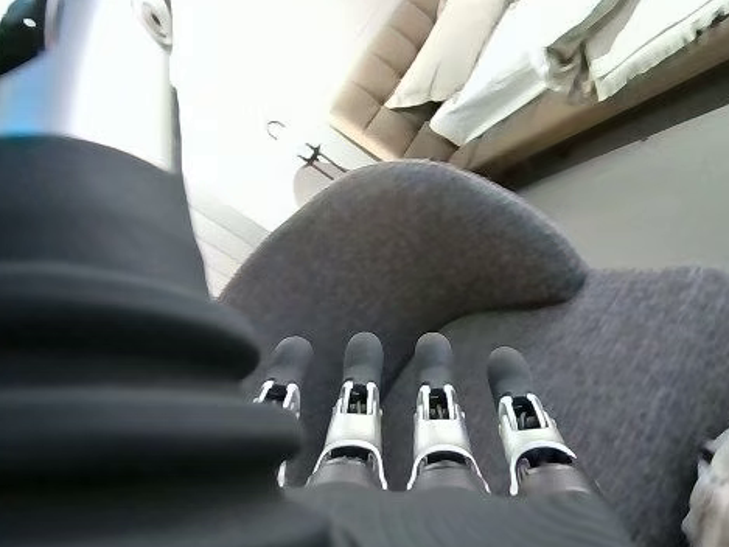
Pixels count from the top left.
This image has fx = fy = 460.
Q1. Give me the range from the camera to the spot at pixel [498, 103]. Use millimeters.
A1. 1864 mm.

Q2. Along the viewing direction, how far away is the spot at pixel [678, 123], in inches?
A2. 50.0 in.

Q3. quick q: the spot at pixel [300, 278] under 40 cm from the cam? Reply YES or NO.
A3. NO.

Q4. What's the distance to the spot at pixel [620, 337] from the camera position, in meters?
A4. 0.500 m.

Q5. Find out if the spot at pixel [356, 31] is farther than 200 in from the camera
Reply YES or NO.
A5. NO.

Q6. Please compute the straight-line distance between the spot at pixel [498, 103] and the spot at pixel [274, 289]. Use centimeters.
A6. 138.4 cm.

